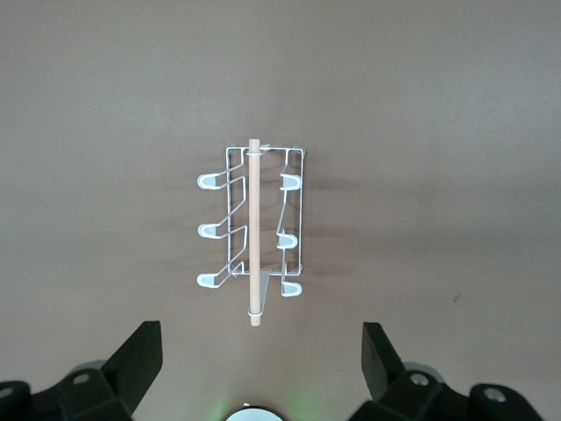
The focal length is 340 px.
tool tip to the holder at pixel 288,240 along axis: 29 centimetres
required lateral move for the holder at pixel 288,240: Right
